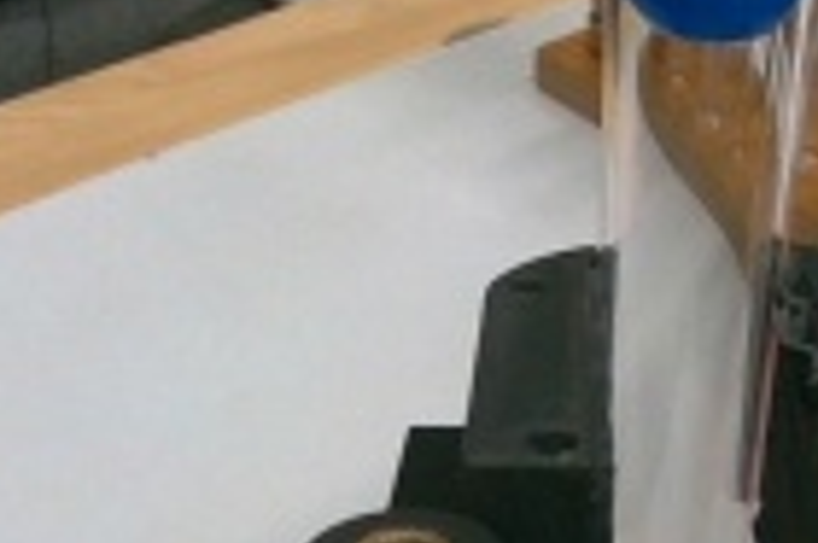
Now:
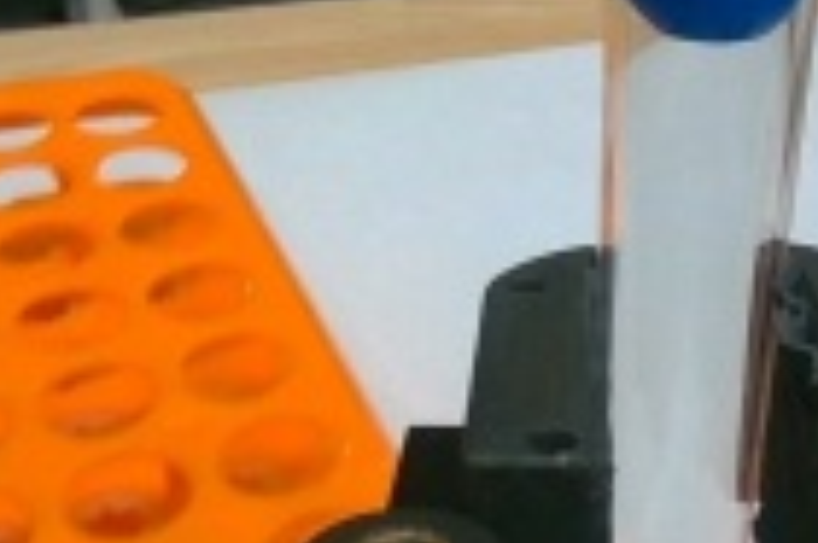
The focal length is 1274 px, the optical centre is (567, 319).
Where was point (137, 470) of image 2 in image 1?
out of view
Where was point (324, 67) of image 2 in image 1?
out of view
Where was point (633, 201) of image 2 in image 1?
moved
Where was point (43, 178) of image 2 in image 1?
out of view
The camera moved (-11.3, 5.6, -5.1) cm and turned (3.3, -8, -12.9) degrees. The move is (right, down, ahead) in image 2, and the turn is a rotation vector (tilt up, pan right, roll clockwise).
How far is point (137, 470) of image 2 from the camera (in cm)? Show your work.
In image 1: out of view, so can't triangulate
Depth ≈ 19.2 cm
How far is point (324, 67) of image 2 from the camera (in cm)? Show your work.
In image 1: out of view, so can't triangulate
Depth ≈ 44.1 cm
